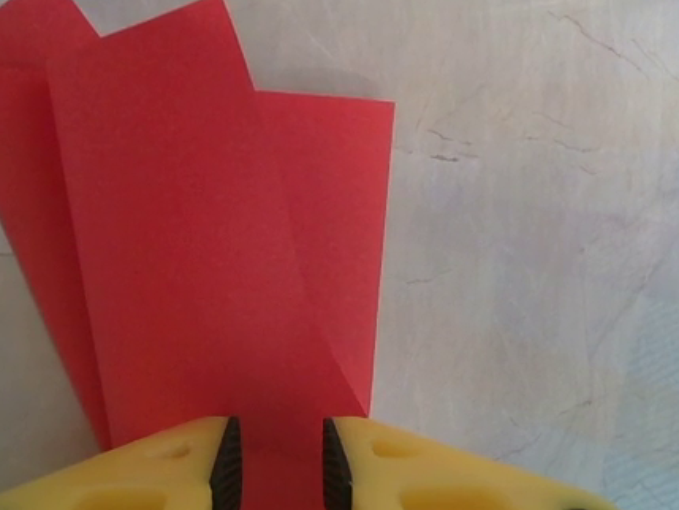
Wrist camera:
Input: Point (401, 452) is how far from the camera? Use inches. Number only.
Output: 3.1
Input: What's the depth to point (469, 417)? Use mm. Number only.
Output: 164
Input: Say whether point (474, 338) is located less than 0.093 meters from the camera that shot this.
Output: No.
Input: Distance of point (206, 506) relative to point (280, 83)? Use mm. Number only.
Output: 64
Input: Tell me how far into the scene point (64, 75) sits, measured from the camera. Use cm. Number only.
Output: 7.1
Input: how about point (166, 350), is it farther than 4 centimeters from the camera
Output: Yes.
